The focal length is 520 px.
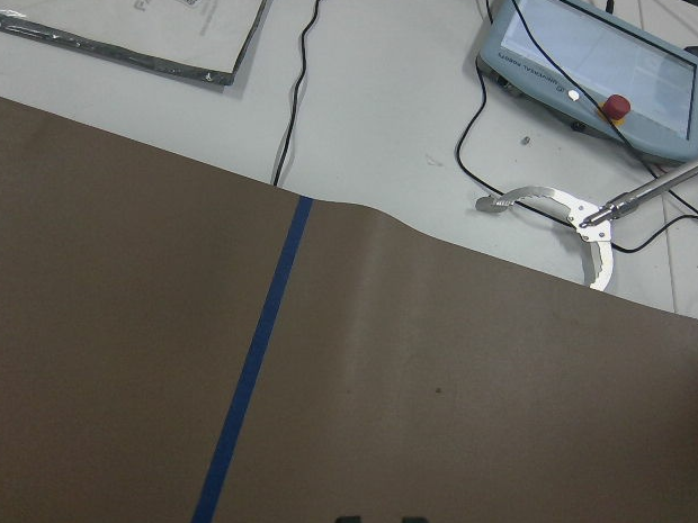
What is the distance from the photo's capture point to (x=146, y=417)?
0.292m

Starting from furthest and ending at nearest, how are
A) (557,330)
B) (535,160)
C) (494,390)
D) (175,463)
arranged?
(535,160) > (557,330) > (494,390) > (175,463)

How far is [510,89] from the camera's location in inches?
25.79

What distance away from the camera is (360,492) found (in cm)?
30.0

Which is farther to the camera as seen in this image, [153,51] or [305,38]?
[305,38]

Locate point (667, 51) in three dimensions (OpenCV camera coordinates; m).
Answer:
(0.432, -0.286, 0.714)

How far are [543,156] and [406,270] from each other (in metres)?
0.332

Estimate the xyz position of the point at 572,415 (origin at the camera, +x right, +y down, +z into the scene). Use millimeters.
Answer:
(152, 105, 355)

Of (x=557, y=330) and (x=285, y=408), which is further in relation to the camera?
(x=557, y=330)

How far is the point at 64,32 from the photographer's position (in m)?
0.541

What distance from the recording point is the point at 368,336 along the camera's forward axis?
0.347 metres

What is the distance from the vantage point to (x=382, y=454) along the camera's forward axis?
313 mm

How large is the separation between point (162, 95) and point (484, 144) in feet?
1.169

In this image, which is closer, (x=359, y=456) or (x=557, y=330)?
(x=359, y=456)

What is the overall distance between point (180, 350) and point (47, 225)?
0.391 feet

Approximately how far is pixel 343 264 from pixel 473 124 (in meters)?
0.336

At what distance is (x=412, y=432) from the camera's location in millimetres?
324

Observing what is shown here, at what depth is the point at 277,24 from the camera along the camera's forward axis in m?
0.625

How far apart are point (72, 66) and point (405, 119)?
35.2 centimetres

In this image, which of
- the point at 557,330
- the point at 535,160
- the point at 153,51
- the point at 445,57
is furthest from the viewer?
the point at 445,57

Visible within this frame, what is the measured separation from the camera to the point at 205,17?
598mm

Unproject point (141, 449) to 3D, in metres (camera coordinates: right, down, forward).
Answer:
(-0.113, 0.103, 0.284)

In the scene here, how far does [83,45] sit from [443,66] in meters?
0.408
